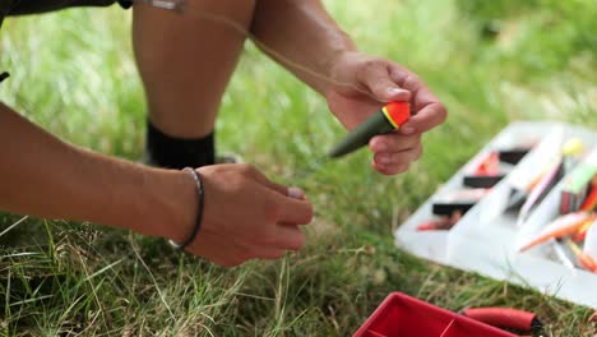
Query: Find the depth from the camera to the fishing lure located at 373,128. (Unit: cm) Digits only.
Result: 114.9
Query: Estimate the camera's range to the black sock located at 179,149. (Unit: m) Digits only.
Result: 1.363
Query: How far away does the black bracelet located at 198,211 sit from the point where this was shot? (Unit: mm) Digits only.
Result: 1048
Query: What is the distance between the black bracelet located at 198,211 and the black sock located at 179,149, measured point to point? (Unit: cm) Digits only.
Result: 32.3
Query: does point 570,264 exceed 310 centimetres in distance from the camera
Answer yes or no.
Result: no
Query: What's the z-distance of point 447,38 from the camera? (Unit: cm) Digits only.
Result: 183.7
